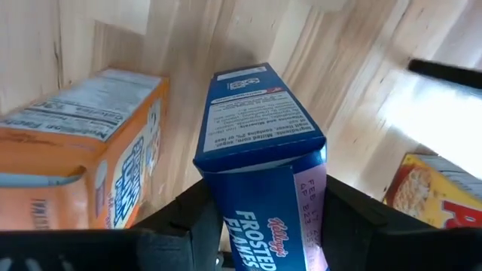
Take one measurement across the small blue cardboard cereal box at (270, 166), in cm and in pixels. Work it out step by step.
Physical size ≈ 3.9 cm
Edge pixels: (198, 168), (325, 166)
Apparent size = sqrt((325 - 198)^2 + (168 - 166)^2) = 127 px
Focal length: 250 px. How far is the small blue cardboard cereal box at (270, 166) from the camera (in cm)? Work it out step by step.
Depth = focal length * physical size / apparent size = 250 * 3.9 / 127 = 7.7 cm
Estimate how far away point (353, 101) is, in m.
0.212
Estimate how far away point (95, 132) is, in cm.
9.0
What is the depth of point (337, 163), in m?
0.240
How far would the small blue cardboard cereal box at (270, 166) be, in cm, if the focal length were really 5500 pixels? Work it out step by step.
Depth = focal length * physical size / apparent size = 5500 * 3.9 / 127 = 168.9 cm
